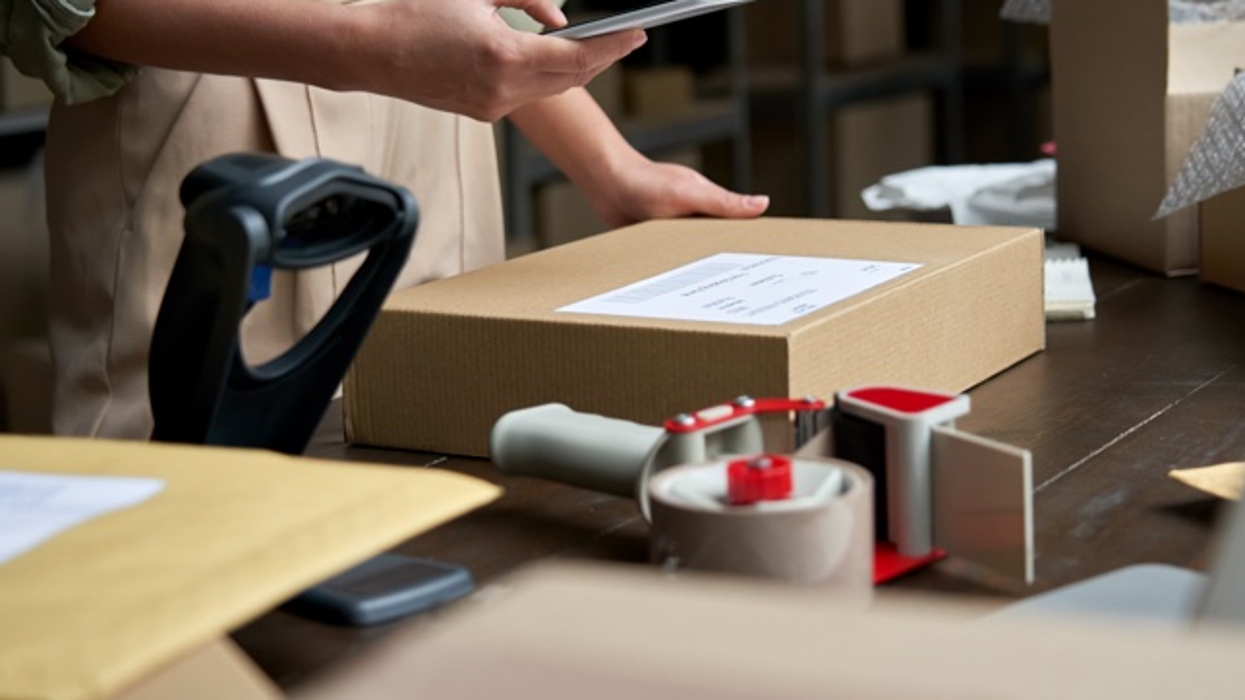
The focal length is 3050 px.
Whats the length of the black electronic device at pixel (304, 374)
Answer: Around 0.24 m.
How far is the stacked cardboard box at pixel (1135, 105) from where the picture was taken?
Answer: Around 2.30 m.
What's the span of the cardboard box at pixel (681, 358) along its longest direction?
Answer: Around 0.41 m.
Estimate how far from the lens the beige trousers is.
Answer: Around 2.15 m.
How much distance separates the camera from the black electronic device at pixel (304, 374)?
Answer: Around 1.55 m.
